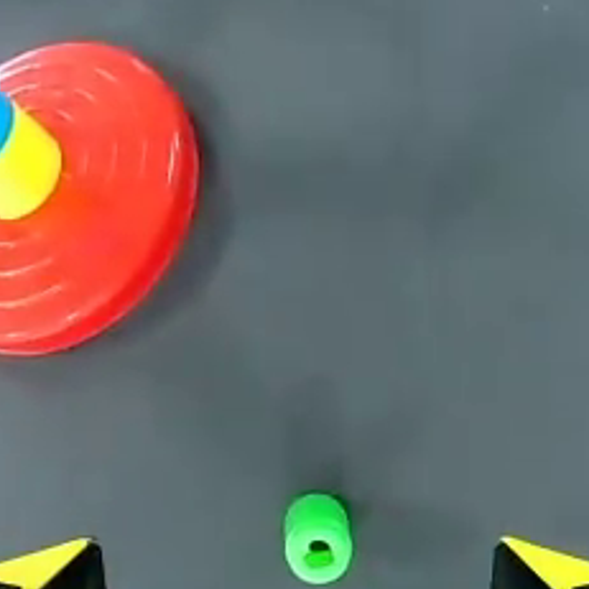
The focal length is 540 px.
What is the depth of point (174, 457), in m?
0.242
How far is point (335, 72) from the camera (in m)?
0.258
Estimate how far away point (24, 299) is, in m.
0.226
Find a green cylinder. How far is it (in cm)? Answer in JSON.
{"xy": [317, 539], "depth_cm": 19.0}
